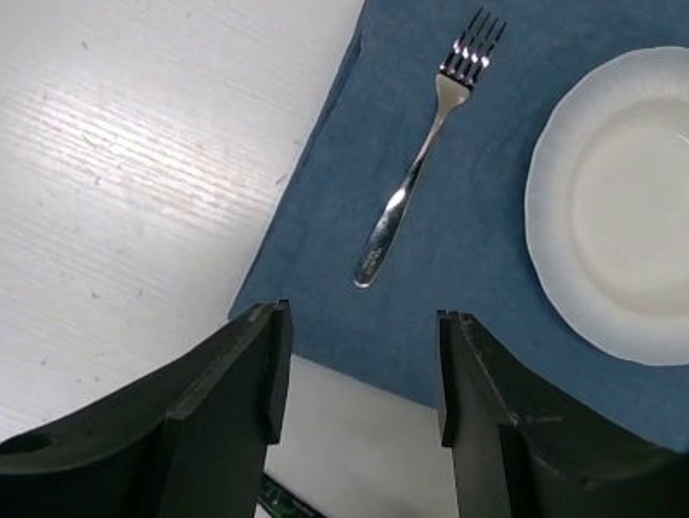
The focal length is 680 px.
[request] What depth would a depth sensor at the camera report for the surface at x=561, y=0, in centimeters? Roughly is fine. Leave out the unit.
[reply] 44
[request] Give the 3D distance separating the surface at x=682, y=19 and the surface at x=115, y=210. (in centimeters) Roughly is fine. Leave out the unit.
[reply] 40
[request] Camera-to-surface at x=161, y=376 range, in centimeters? Roughly is fine. Leave out the unit.
[reply] 11
[request] Is the surface at x=144, y=383 nearer the camera than the surface at x=682, y=19, or is it the reverse?
[reply] surface at x=144, y=383
